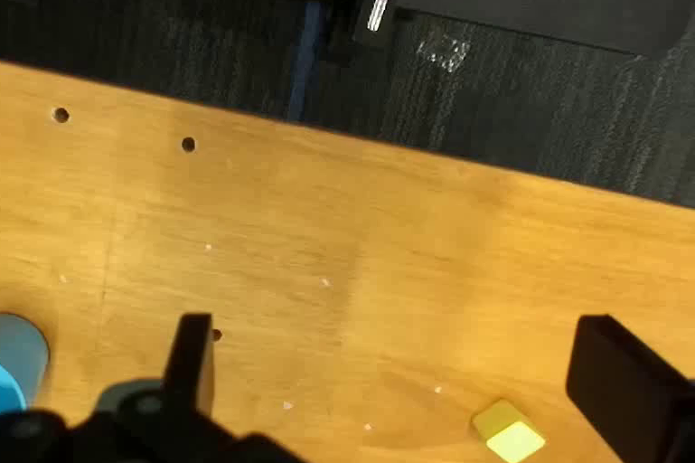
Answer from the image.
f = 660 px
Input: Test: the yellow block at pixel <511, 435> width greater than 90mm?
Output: No
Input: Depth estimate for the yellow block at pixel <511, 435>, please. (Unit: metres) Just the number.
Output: 0.468
